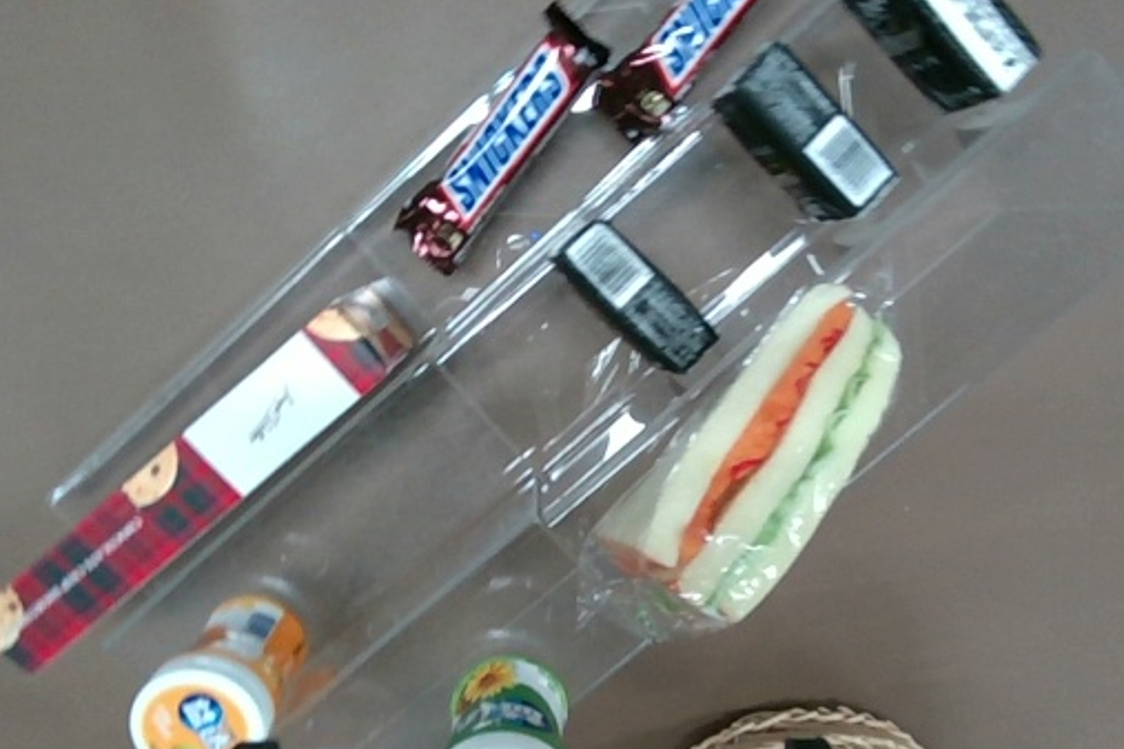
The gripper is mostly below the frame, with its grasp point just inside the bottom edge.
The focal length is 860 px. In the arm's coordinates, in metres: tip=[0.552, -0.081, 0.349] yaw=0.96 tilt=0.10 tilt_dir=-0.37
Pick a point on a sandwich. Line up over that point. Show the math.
Sandwich: pixel (730, 506)
Spot straight below the gripper: (566, 407)
Error right in the image ~ 0.056 m
Error up in the image ~ 0.007 m, ignoring height (the point only appears below the landing spot because of the viewpoint)
Image right, in the arm's axes = (cos(yaw), sin(yaw)) = (cos(0.96), sin(0.96)) = (0.574, 0.819)
Image up, in the arm's axes = (-sin(yaw), cos(yaw)) = (-0.819, 0.574)
Move = error right * image right + error up * image up = 0.056 * (0.574, 0.819) + 0.007 * (-0.819, 0.574) = (0.026, 0.050) m
Target = tip + move = (0.552, -0.081) + (0.026, 0.050) = (0.578, -0.031) m
Length of the move = sqrt(0.026**2 + 0.050**2) = 0.056 m
Lined up before the move (within 0.02 m)? 0.056 >= 0.02, so no
